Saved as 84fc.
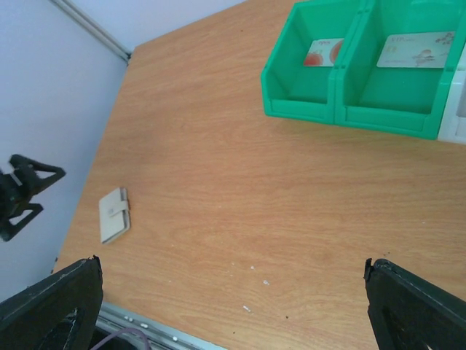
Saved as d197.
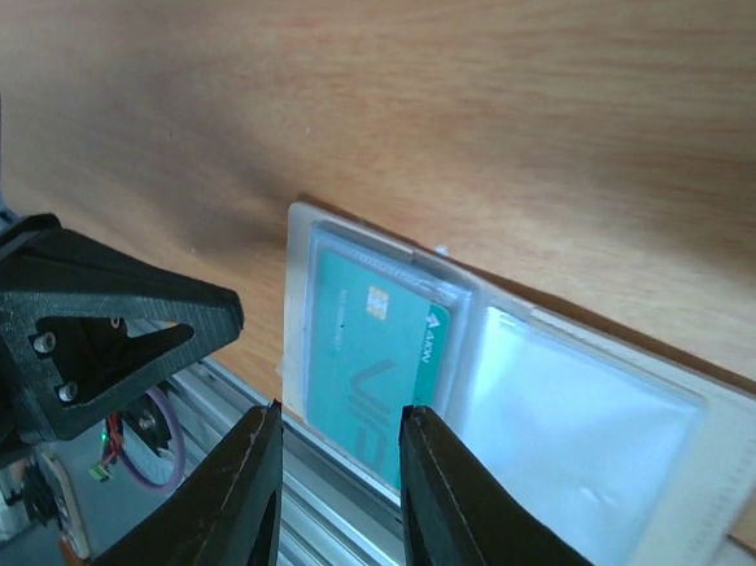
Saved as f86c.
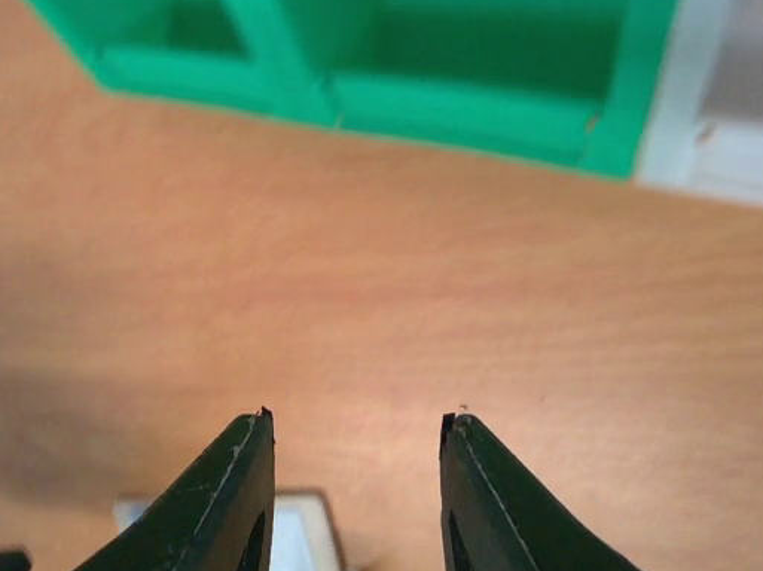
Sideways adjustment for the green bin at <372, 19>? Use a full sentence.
For the fingers to line up with the green bin at <372, 19>, the hand should shift 0.6 centimetres to the right.
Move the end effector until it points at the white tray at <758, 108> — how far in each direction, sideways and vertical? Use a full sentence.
You point straight at the white tray at <758, 108> after moving 13.3 centimetres to the right and 2.7 centimetres up.
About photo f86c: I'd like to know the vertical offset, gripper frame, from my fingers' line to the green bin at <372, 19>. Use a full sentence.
Viewed through the wrist-mounted camera, the green bin at <372, 19> is displaced vertically from the gripper's boresight by 4.9 centimetres up.
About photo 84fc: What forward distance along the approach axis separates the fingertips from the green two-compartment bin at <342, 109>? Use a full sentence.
The forward distance from the fingertips along the approach axis to the green two-compartment bin at <342, 109> is 30.6 centimetres.
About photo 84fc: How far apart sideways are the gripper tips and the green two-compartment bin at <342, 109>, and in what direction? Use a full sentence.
In the left-right direction, the green two-compartment bin at <342, 109> is displaced from the claw by 14.4 centimetres to the right.
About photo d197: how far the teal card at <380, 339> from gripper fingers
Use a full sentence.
The gap between the jaw tips and the teal card at <380, 339> is about 8.6 centimetres.
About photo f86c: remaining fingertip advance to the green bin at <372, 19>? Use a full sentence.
For the fingertips to be even with the green bin at <372, 19>, the arm must advance 18.0 centimetres.
